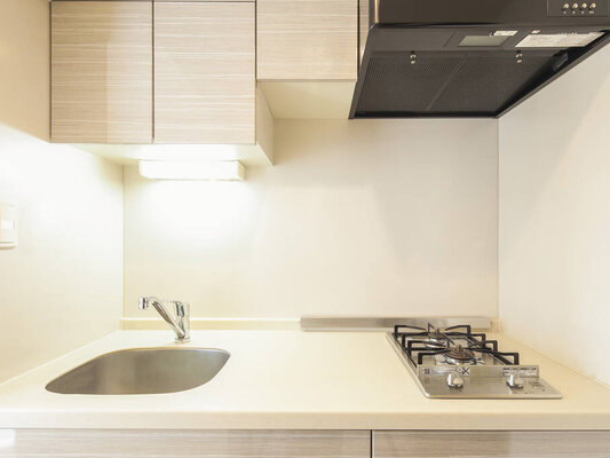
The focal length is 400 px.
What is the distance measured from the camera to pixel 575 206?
3.74 feet

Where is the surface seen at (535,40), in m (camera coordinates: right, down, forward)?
(0.60, -0.49, 1.01)

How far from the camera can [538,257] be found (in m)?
1.34

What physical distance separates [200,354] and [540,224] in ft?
4.14

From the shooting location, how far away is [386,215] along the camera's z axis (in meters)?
1.65

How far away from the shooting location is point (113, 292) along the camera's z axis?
1629 millimetres

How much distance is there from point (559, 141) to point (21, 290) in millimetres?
1633

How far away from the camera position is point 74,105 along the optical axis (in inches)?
49.1

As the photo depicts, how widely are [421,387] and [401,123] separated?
1.06 metres

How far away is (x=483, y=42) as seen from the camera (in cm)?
104

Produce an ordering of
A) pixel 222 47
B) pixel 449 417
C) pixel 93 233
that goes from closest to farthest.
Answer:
pixel 449 417 < pixel 222 47 < pixel 93 233

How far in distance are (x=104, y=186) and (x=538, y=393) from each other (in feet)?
5.17

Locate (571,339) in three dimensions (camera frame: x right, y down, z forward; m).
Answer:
(0.80, 0.33, 1.17)

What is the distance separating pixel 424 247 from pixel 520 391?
0.73 meters

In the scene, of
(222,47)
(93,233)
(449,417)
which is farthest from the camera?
(93,233)

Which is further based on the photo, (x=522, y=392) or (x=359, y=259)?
(x=359, y=259)

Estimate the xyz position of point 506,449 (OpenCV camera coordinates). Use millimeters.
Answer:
(469, 512, 915)

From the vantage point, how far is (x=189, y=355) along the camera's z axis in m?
1.46

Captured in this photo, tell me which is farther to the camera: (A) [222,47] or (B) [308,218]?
(B) [308,218]

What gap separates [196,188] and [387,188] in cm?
80

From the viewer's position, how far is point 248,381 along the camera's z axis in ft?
3.60

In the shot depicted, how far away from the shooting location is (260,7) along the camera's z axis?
1.24 m

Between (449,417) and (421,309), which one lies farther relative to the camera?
(421,309)
